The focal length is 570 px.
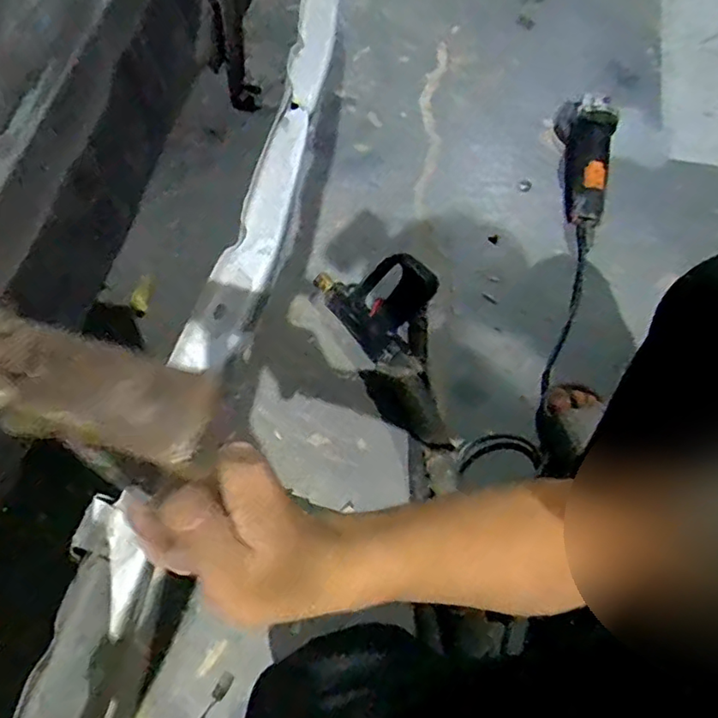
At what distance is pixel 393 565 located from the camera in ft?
0.99

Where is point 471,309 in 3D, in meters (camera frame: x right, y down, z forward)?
(0.175, -0.076, 0.885)

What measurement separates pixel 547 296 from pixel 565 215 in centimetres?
14.1

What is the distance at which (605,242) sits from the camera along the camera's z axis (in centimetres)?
90.1

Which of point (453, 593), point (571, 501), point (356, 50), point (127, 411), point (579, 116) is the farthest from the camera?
point (356, 50)

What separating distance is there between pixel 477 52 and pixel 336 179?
35.3cm

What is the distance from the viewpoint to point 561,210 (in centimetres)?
94.3

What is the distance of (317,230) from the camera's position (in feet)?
3.07

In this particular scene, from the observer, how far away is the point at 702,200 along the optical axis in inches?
34.43

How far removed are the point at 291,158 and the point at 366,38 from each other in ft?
2.42

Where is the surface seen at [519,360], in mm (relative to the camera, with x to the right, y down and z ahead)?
(233, 2, 828)

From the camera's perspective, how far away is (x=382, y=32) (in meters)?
1.01

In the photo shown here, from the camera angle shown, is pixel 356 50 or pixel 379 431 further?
pixel 356 50

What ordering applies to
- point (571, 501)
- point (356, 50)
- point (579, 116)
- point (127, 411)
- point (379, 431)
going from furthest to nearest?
point (356, 50), point (579, 116), point (379, 431), point (571, 501), point (127, 411)

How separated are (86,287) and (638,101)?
104.6cm

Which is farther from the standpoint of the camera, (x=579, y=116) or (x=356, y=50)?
(x=356, y=50)

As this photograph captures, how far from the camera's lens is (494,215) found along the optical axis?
942 mm

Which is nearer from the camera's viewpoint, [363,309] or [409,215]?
[363,309]

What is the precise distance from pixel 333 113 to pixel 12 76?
90.6 centimetres

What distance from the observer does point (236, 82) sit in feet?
2.04

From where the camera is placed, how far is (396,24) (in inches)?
40.95

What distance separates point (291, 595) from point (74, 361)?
0.601ft

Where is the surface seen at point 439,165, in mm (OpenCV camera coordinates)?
(140, -334, 986)
